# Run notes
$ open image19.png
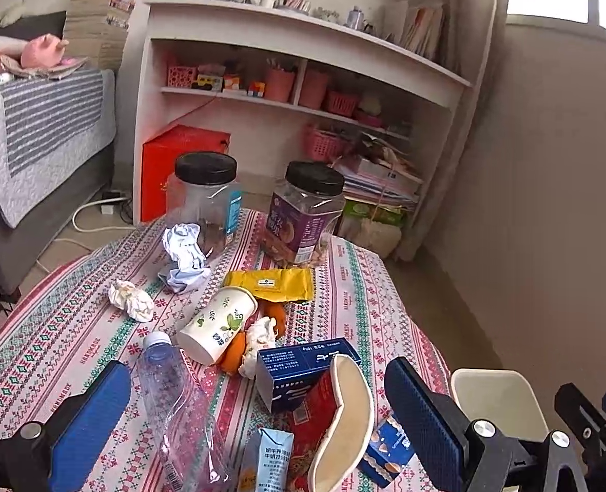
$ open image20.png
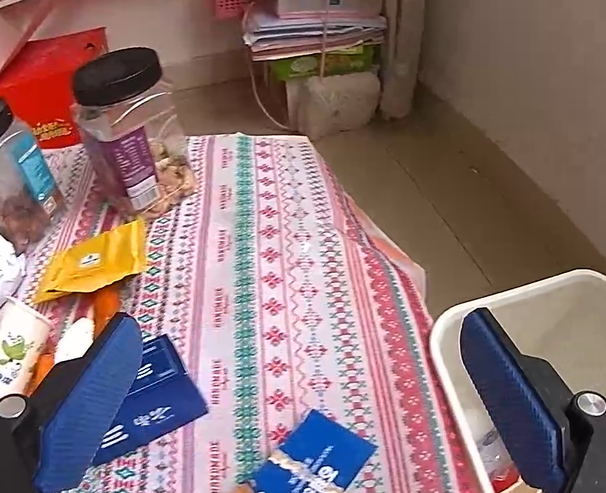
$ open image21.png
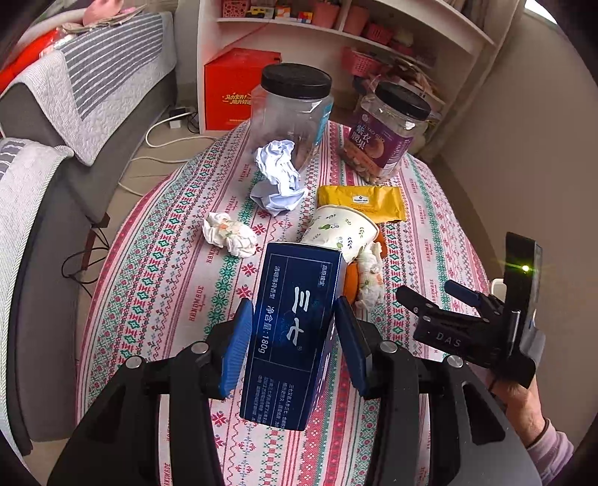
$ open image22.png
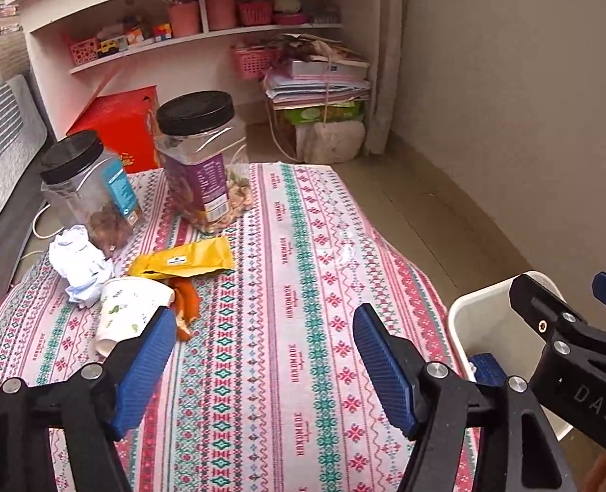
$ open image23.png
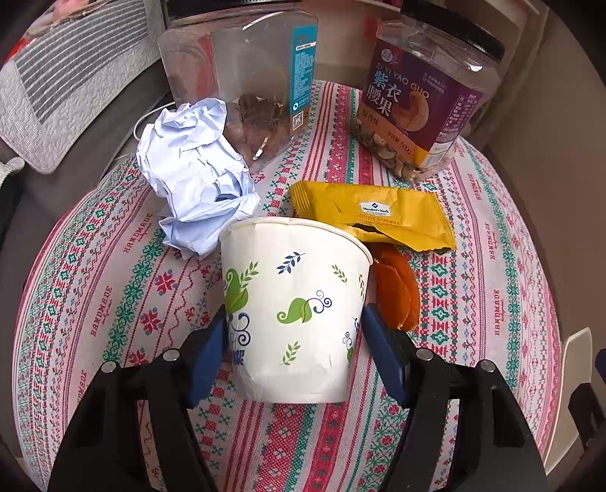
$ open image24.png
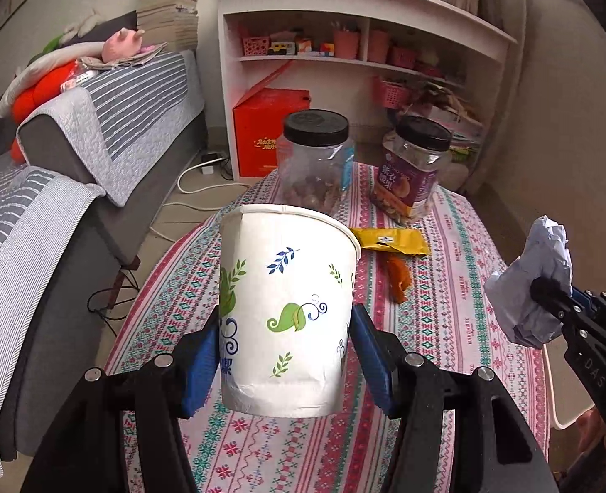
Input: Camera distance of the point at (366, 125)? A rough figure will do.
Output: ~116 cm
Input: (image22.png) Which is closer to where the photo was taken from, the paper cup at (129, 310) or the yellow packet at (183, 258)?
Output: the paper cup
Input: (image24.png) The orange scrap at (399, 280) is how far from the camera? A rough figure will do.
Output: ~33 cm
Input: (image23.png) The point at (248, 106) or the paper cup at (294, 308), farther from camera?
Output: the point at (248, 106)
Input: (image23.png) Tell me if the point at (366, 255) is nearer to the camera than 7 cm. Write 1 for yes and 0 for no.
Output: 0
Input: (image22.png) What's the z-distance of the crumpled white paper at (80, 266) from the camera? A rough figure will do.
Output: ~29 cm
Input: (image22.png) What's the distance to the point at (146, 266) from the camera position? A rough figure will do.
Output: ~33 cm
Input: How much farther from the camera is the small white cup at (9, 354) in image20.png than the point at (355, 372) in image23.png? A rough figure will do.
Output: 14 cm
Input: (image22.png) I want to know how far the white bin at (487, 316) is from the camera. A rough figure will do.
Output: ~39 cm
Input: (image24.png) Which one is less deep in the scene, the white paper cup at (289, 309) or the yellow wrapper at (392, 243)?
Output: the white paper cup
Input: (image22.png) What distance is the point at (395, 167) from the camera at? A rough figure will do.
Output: ~99 cm
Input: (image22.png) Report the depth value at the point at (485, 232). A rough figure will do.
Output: ~73 cm
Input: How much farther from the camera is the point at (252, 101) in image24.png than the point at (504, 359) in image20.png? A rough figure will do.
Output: 74 cm
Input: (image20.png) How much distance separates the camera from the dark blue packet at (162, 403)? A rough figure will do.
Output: ~27 cm
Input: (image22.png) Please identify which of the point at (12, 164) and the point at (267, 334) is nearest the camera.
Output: the point at (267, 334)
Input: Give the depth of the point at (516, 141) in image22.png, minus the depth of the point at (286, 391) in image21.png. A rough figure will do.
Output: 45 cm
